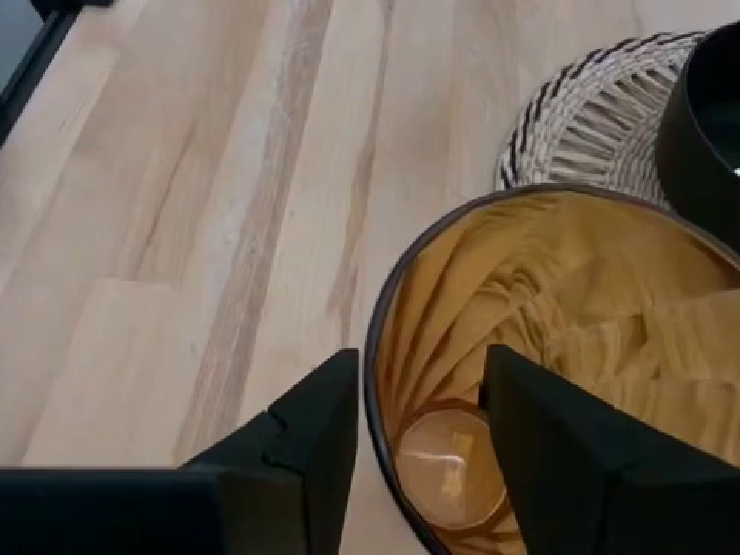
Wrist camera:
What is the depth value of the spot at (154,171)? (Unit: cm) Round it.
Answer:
30 centimetres from the camera.
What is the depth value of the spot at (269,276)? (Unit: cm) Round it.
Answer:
27 centimetres from the camera.
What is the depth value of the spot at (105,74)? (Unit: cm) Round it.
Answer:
34 centimetres from the camera.
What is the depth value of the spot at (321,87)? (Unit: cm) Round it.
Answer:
34 centimetres from the camera.
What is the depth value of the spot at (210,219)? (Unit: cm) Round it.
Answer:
29 centimetres from the camera.
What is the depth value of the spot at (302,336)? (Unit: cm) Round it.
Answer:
26 centimetres from the camera.
